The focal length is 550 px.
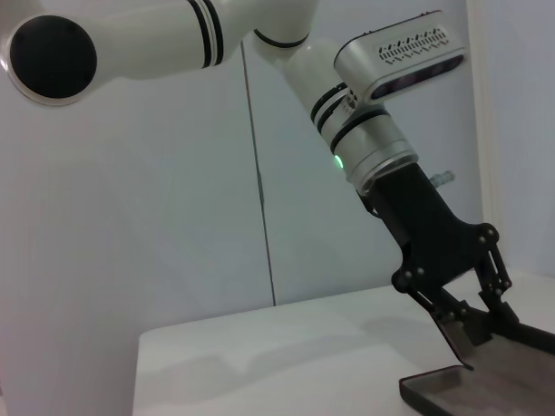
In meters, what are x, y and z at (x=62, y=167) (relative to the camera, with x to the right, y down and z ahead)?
(-0.291, -0.055, 0.749)

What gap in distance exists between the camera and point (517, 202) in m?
0.885

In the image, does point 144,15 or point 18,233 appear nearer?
point 144,15

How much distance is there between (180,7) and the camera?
0.465 m

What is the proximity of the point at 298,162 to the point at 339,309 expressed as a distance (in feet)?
0.757

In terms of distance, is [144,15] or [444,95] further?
[444,95]

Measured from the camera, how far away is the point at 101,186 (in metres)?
0.766

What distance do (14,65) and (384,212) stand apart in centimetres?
30.9

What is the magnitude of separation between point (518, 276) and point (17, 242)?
2.445ft

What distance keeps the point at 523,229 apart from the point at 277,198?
396mm

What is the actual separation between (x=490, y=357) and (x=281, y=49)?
344 millimetres

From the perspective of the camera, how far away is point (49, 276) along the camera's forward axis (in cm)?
75.6

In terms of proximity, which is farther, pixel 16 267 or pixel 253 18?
pixel 16 267

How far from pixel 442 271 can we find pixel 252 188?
424 millimetres

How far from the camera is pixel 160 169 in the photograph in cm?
78.7

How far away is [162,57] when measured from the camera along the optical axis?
18.19 inches

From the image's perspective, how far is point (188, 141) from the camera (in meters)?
0.794

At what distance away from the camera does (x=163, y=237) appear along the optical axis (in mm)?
797

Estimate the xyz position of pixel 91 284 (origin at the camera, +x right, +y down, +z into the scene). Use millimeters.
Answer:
(-261, 107, 773)

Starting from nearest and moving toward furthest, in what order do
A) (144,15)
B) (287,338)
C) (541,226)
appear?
(144,15) → (287,338) → (541,226)

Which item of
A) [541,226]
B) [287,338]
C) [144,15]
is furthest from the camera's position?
[541,226]

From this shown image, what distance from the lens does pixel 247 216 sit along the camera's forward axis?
32.71 inches

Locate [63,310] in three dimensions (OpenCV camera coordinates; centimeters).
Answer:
(-29.5, 14.2, 76.6)
